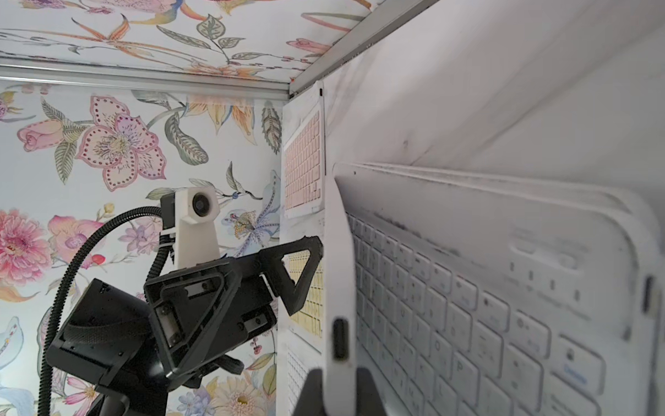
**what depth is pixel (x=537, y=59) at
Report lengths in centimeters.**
about 14.3 cm

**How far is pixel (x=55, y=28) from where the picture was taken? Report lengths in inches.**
about 18.4 in

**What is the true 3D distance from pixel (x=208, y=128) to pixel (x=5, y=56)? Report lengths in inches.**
about 13.0 in

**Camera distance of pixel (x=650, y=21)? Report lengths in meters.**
about 0.104 m

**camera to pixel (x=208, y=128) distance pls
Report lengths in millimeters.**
about 738 mm

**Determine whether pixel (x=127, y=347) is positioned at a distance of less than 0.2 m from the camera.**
no

